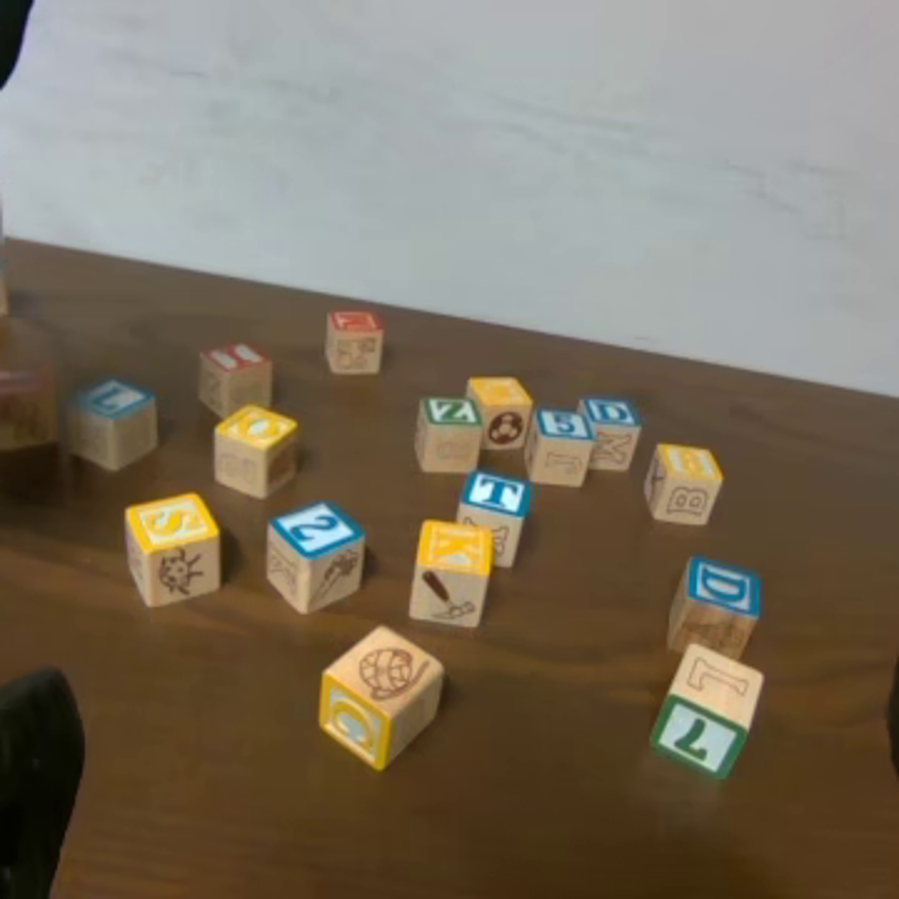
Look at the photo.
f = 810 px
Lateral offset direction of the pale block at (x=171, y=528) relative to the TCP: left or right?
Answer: left
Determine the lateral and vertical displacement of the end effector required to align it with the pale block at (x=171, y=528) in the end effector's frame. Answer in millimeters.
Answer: 123 millimeters to the left, then 90 millimeters down
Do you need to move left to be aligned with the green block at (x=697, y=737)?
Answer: no
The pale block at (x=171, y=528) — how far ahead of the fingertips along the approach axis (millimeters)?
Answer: 203 millimeters
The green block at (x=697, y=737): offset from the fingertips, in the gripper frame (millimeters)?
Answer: 77 millimeters to the right, then 147 millimeters down, then 152 millimeters forward
